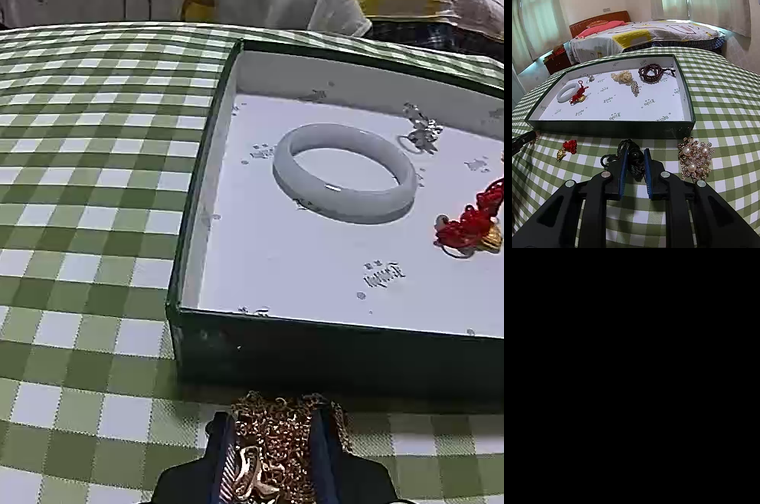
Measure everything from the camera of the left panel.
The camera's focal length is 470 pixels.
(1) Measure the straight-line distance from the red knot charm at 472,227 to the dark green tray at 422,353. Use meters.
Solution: About 0.099 meters.
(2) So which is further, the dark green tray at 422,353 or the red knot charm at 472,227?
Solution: The red knot charm.
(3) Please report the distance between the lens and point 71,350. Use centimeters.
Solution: About 14.3 centimeters.
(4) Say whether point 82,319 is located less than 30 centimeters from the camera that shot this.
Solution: Yes.
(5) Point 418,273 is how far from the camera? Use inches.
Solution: About 7.1 inches.
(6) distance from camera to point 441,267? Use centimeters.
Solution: About 18.5 centimeters.
